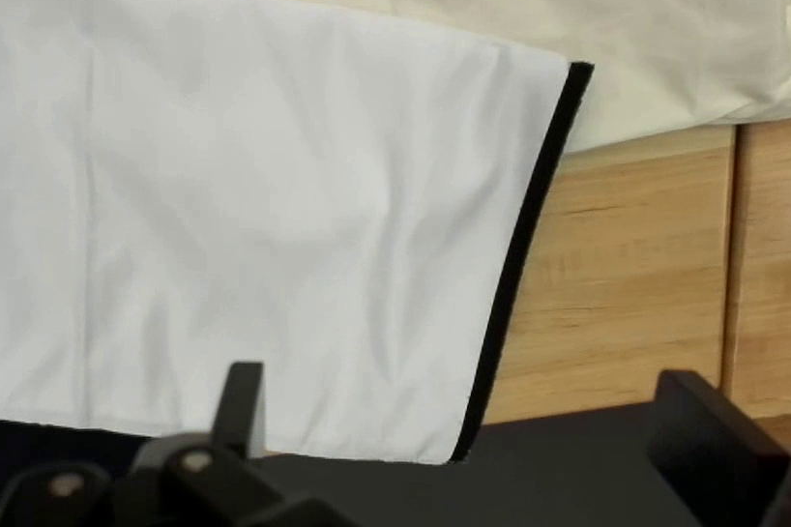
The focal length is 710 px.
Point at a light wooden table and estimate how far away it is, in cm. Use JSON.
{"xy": [622, 279], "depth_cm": 46.3}
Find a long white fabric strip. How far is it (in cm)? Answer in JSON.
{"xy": [254, 184], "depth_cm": 43.3}
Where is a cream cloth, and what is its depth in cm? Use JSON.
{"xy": [642, 58], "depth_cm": 40.2}
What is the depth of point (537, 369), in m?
0.49
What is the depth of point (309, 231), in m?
0.45
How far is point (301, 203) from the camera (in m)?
0.44
